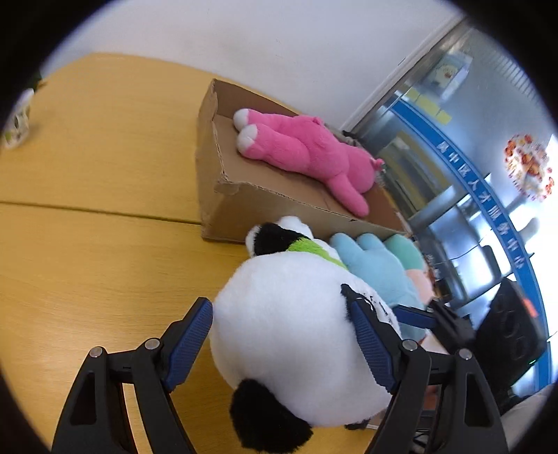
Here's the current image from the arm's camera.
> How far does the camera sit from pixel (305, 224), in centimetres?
25.2 centimetres
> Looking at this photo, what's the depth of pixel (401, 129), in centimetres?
90.6 centimetres
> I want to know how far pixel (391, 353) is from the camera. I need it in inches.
2.6 inches
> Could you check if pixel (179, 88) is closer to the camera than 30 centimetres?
no
